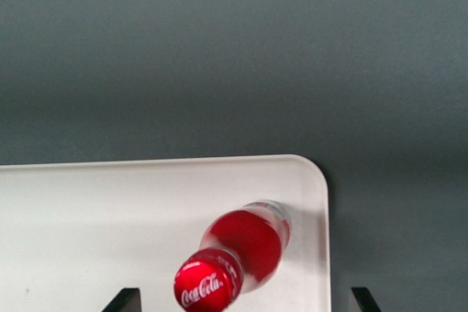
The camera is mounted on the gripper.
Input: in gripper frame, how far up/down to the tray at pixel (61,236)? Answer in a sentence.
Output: Go 37 millimetres down.
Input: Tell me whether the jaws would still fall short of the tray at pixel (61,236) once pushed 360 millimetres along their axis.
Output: No.
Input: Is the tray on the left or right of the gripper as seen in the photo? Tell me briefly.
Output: My answer: left.
